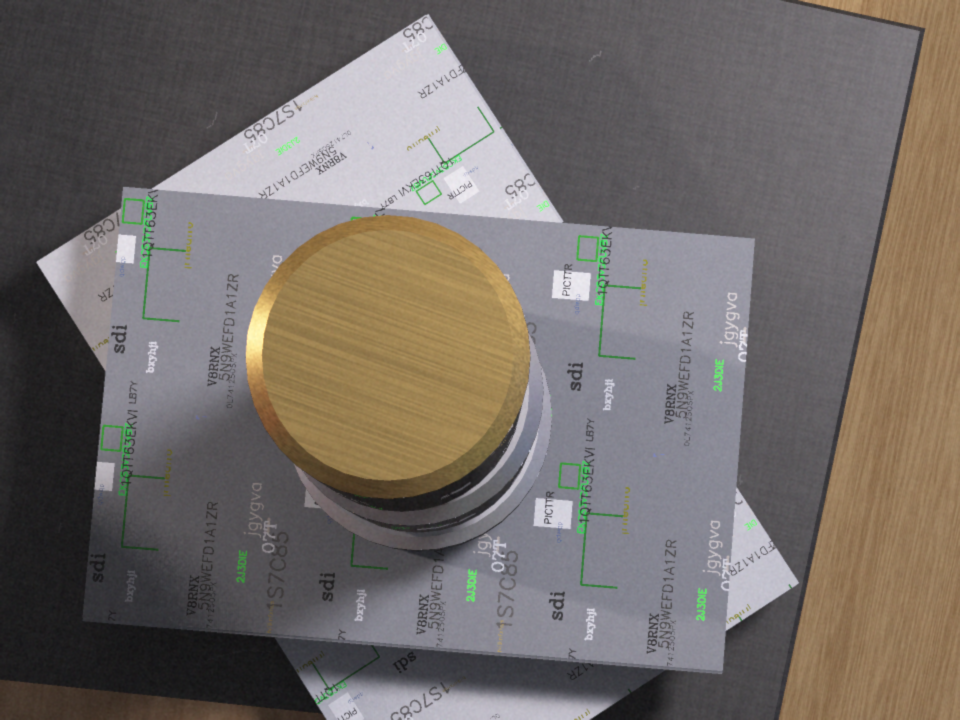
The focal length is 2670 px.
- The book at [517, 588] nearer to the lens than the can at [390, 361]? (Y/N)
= N
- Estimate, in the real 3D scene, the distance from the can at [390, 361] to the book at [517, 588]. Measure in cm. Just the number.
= 27.4
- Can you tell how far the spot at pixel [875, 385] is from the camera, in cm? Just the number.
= 163.2
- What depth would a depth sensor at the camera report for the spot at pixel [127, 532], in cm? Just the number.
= 87.9
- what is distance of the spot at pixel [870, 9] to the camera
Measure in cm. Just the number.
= 165.2
